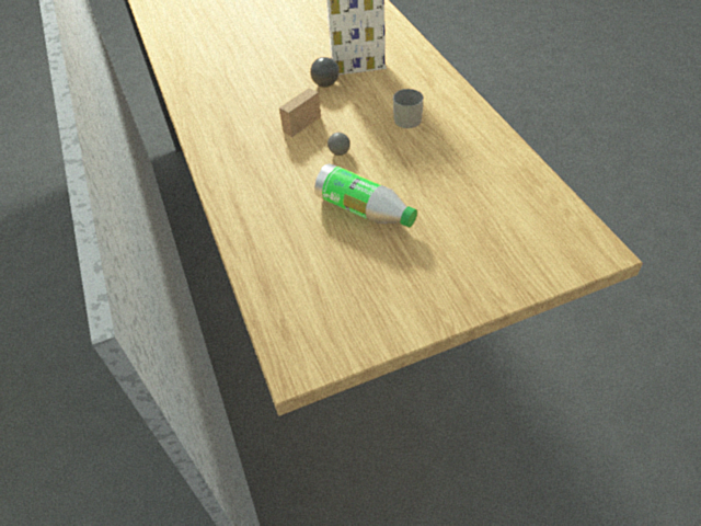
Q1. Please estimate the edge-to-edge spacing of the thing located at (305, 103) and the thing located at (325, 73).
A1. around 6.0 cm

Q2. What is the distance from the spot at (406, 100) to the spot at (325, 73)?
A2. around 16.5 cm

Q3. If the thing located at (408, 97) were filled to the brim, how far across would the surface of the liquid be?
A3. around 5.1 cm

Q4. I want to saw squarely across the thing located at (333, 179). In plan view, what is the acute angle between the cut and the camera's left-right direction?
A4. around 52°

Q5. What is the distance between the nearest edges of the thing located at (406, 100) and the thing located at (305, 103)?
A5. around 13.2 cm

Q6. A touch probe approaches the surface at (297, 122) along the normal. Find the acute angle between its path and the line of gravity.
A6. around 90°

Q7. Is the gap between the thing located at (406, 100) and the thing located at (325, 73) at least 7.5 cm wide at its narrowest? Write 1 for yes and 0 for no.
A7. 1

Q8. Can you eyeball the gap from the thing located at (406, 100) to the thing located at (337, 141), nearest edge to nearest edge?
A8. around 10.3 cm

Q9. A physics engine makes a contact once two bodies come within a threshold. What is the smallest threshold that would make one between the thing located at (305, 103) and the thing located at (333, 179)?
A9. around 15.0 cm

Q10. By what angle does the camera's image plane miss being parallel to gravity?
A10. around 50°

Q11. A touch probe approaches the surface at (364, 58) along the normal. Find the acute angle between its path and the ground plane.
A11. around 0°

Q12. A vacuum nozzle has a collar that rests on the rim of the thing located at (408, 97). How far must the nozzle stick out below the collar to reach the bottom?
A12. around 4.2 cm

